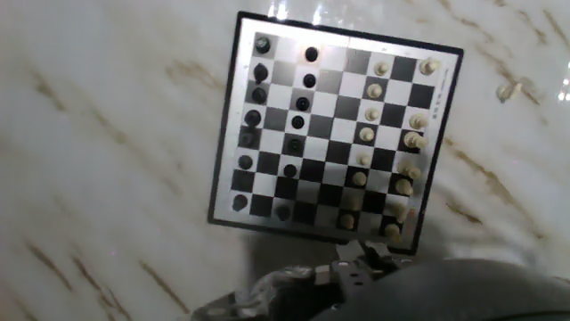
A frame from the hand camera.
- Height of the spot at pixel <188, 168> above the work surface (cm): 0.0
